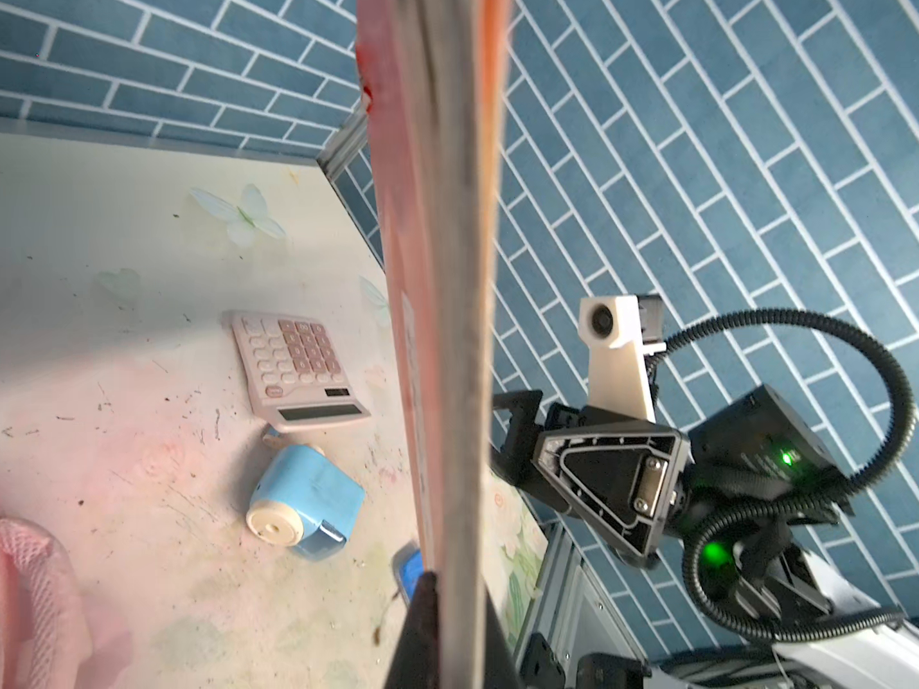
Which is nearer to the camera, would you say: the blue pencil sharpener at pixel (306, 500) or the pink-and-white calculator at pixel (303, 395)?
The blue pencil sharpener is the nearer one.

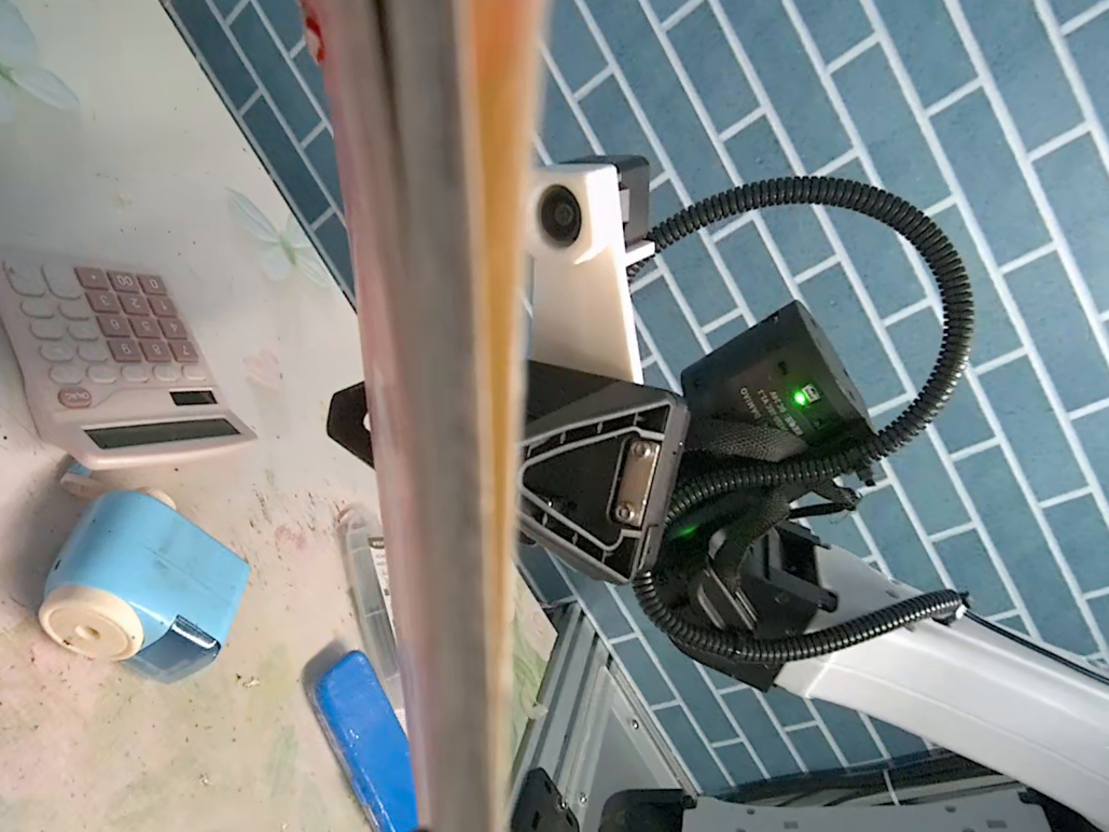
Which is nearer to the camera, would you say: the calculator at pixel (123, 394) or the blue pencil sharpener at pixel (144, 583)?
The blue pencil sharpener is the nearer one.

